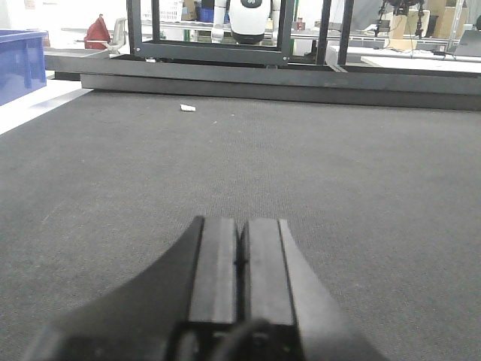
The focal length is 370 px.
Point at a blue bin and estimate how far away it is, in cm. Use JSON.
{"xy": [21, 63], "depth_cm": 86.0}
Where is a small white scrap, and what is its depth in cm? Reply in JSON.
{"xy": [186, 107], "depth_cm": 82.3}
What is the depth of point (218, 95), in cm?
95.8
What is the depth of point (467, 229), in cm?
41.6
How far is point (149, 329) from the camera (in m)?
0.063
